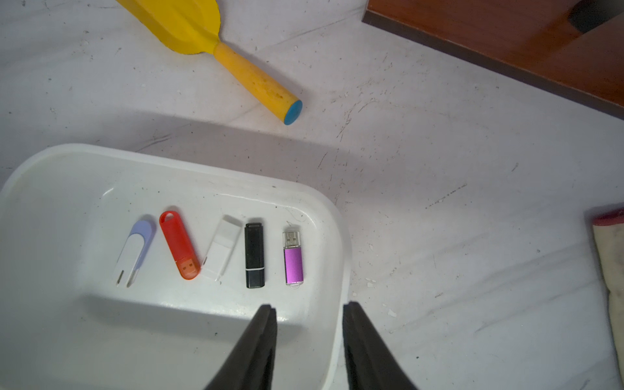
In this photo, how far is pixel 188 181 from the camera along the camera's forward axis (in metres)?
0.22

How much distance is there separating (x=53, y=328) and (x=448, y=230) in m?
0.38

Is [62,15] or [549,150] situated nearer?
[62,15]

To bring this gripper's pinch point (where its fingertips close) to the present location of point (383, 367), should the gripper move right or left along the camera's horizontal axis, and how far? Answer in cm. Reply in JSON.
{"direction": "right", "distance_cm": 2.1}

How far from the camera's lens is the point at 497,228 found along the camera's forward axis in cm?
24.1

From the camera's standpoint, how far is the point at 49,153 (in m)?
0.15

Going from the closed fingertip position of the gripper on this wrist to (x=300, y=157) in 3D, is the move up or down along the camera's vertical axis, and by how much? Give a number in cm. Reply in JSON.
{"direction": "up", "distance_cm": 8.4}

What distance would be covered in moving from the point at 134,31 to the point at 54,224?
0.618 feet

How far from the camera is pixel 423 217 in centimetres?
23.5

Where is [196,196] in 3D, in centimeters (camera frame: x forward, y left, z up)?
(21.7, 11.1, -0.5)

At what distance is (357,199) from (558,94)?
0.875 feet

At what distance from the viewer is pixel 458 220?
0.24 metres

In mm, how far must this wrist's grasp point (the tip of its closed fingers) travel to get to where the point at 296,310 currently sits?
138

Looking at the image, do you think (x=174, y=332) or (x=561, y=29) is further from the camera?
(x=561, y=29)

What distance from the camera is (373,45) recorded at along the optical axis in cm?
24.3

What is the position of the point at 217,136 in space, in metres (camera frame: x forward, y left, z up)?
(0.225, 0.094, 0.052)

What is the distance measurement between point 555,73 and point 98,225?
49.7cm

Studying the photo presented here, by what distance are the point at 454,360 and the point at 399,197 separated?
0.17 m

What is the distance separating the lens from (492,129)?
0.25 metres

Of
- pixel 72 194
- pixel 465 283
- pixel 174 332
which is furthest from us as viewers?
pixel 465 283

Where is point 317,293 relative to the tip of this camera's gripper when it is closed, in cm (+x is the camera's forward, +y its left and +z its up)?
(12.3, -0.8, -4.4)

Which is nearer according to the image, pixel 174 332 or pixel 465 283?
pixel 174 332

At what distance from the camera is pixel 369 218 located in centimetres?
23.1

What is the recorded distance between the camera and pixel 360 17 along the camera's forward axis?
0.799 feet

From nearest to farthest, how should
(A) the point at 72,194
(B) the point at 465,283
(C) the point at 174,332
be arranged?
(A) the point at 72,194 < (C) the point at 174,332 < (B) the point at 465,283

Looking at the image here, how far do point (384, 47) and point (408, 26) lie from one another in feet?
0.09

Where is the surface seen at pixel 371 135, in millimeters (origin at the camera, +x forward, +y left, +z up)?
(237, -68, 56)
